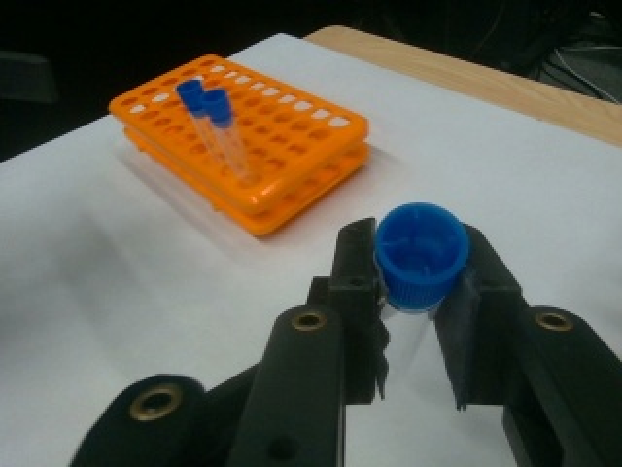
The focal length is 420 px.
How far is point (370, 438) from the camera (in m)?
0.216
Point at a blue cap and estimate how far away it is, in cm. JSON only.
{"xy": [420, 248], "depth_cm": 8.8}
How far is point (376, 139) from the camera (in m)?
0.394
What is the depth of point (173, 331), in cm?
27.4
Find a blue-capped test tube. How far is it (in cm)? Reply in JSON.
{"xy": [230, 144], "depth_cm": 26.4}
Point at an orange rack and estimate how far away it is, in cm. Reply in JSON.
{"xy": [304, 135], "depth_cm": 32.5}
